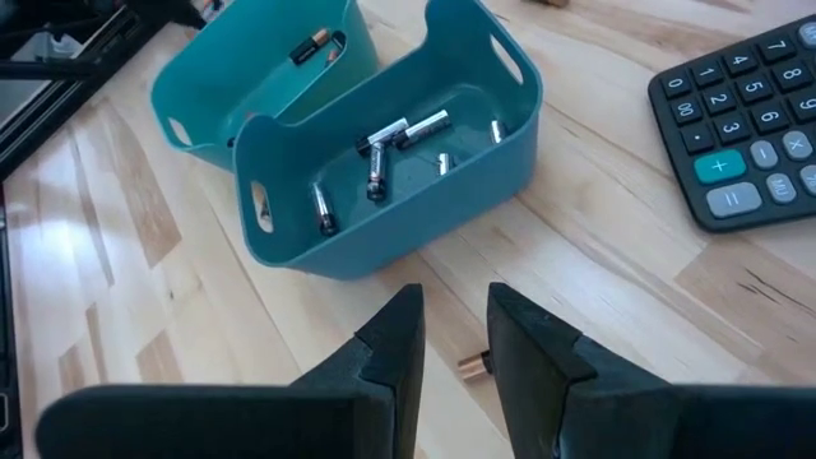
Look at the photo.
Which way should the black calculator slide to get farther from the centre of the photo, right or left?

Right.

Suppose the battery at (431, 125) and the black calculator swapped spots. In the image, which side of the battery at (431, 125) would the black calculator then be on: left or right?

Left.

